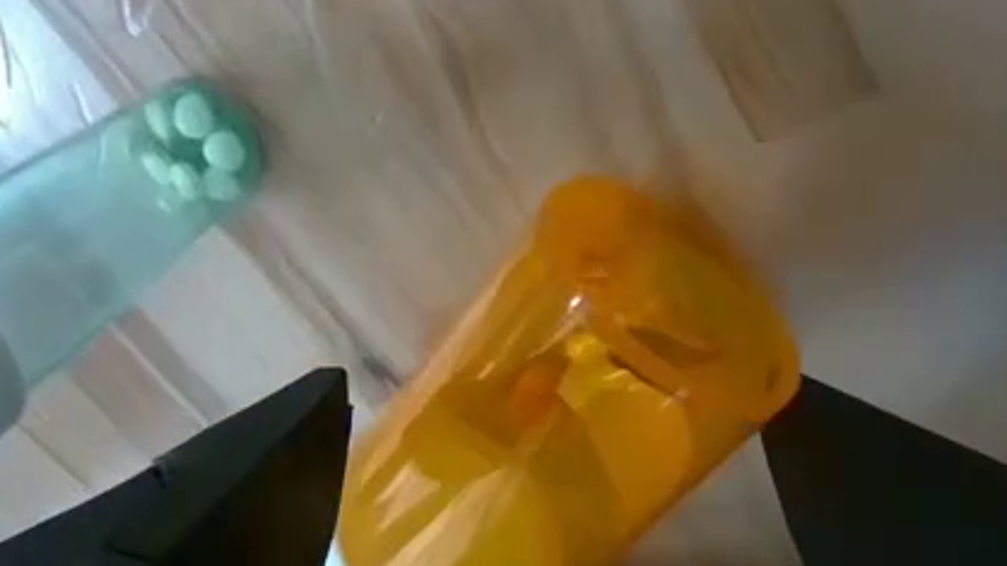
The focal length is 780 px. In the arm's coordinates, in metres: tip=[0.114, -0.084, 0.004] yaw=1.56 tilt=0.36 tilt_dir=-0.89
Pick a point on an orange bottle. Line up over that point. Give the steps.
Orange bottle: at (560, 437)
Spot straight below the gripper: (573, 409)
Offset right in the image ≈ -0.001 m
Offset up in the image ≈ 0.000 m
Image right, in the arm's axes = (cos(yaw), sin(yaw)) = (cos(1.56), sin(1.56)) = (0.011, 1.000)
Image up, in the arm's axes = (-sin(yaw), cos(yaw)) = (-1.000, 0.011)
Move = offset right · image right + offset up · image up = -0.001 · (0.011, 1.000) + 0.000 · (-1.000, 0.011) = (0.000, -0.001) m
Target = tip + move = (0.114, -0.084) + (0.000, -0.001) = (0.114, -0.085) m
Distance to move = √(0.000² + (-0.001)²) = 0.001 m
Already lined up (within 0.02 m)? 0.001 < 0.02, so yes
